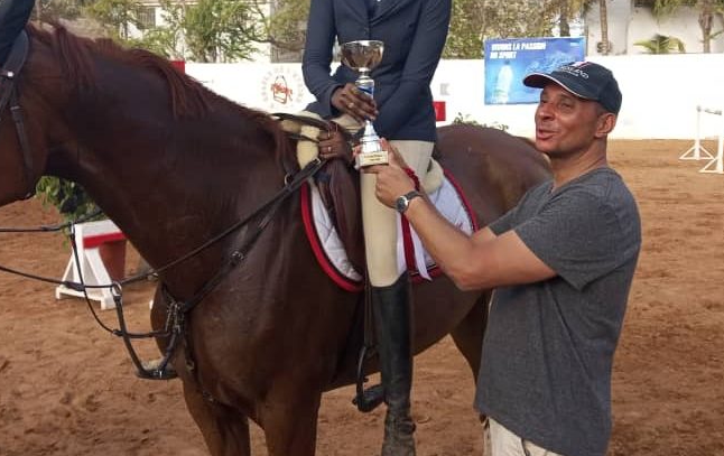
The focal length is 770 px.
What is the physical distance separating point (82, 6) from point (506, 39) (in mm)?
21966

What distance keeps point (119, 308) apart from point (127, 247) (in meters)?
6.84

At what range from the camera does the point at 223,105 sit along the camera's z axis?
2.83 metres

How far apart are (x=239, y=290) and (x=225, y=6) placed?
24.9 m

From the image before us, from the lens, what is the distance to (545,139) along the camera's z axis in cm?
216

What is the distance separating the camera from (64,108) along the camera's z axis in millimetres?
2418

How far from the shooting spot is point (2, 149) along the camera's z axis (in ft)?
7.48

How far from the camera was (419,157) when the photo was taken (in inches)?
130

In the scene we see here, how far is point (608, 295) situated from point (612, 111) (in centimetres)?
50

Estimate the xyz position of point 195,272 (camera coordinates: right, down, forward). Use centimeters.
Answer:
(-58, 16, 272)

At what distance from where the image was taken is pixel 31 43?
2401 millimetres

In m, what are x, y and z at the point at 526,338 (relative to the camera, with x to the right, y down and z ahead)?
(0.46, 0.31, 2.17)

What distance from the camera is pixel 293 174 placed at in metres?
2.88

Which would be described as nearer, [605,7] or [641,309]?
[641,309]

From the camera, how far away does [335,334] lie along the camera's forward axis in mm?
2927

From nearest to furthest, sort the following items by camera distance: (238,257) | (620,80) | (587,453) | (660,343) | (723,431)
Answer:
(587,453)
(238,257)
(723,431)
(660,343)
(620,80)

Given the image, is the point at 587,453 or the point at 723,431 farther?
the point at 723,431

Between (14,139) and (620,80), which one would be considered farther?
(620,80)

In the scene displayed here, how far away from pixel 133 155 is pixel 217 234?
0.40 m

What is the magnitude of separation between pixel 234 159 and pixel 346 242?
1.69 feet

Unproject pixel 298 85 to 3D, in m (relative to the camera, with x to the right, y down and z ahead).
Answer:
(-1.89, -4.26, 22.93)

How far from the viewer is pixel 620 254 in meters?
2.00

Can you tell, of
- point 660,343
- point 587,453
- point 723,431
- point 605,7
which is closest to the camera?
point 587,453
